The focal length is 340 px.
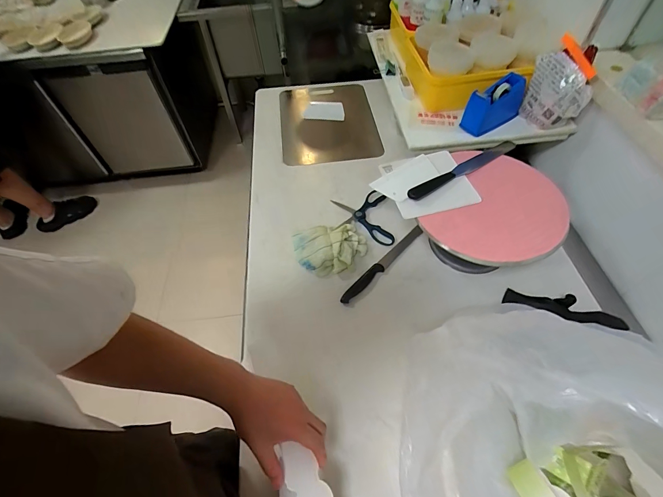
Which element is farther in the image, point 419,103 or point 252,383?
point 419,103

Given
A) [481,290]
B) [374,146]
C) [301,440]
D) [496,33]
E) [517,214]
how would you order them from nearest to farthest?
[301,440] → [517,214] → [481,290] → [496,33] → [374,146]

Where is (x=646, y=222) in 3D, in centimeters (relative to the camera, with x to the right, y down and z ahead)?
(62.9, -5.2, 67.1)

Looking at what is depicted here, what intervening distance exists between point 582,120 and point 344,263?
2.047ft

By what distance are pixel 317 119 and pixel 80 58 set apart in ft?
4.401

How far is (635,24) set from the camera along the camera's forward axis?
2.260 ft

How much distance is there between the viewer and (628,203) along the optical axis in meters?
0.698

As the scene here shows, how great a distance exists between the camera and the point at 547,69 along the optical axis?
719mm

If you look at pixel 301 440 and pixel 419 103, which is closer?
pixel 301 440

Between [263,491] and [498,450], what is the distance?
34.8 centimetres

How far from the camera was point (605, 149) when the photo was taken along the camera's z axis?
71.9 cm

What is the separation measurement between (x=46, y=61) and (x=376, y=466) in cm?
219.5

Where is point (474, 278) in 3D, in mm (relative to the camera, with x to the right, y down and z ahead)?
(308, 65, 723)

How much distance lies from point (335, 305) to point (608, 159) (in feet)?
2.176

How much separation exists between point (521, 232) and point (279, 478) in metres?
0.553

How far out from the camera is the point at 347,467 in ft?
1.748

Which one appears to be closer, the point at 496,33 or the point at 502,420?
the point at 502,420

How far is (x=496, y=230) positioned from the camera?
2.036 feet

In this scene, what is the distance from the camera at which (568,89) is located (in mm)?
692

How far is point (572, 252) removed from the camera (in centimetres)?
73.4

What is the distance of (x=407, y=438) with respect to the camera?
463 mm

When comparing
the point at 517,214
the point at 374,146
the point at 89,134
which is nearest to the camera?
the point at 517,214

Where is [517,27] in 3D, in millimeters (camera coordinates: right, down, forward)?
(437, -520, 790)
